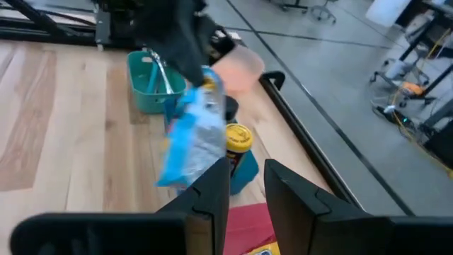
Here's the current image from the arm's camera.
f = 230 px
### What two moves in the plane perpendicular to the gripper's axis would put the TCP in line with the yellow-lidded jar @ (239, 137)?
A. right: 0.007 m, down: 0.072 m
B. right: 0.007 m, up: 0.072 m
A. right: 0.007 m, down: 0.072 m

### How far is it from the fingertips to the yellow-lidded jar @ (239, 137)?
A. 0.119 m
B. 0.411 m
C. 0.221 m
C. 0.221 m

